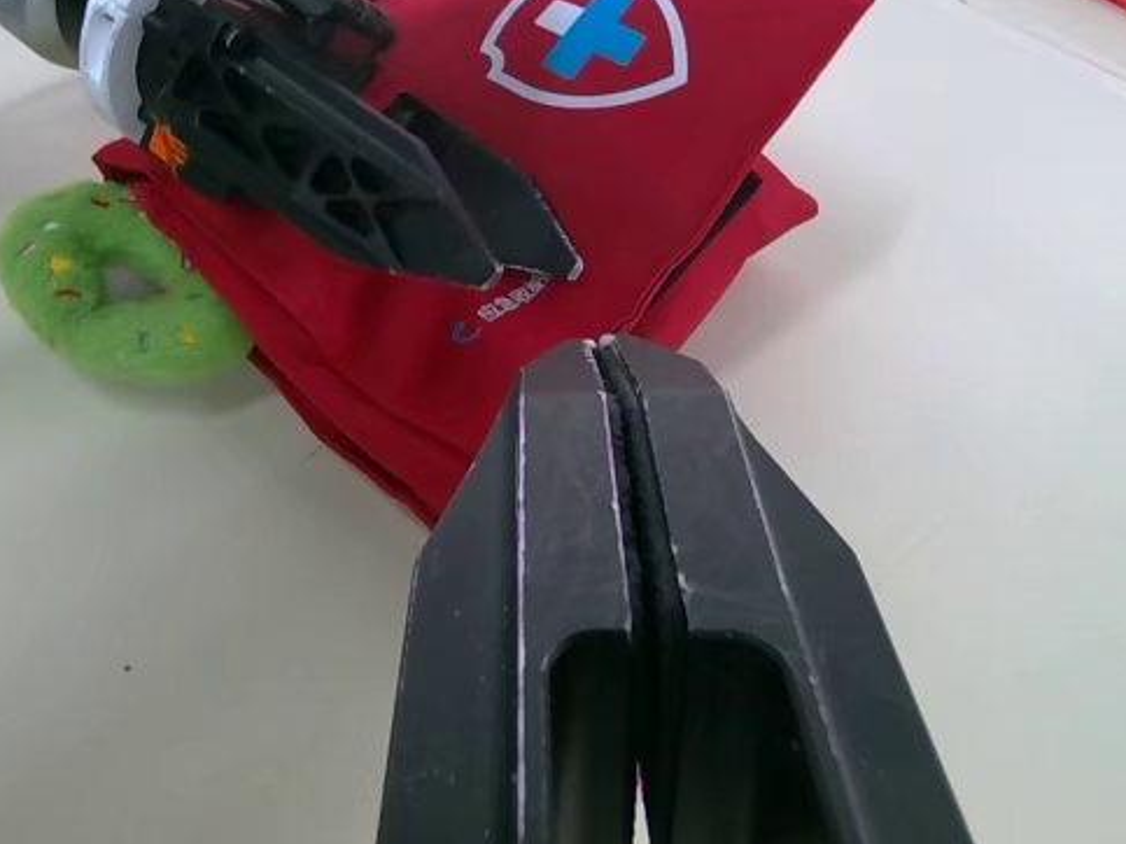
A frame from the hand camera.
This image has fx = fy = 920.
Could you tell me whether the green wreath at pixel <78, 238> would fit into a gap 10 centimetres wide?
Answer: Yes.
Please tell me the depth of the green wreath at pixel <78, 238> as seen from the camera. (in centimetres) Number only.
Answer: 25
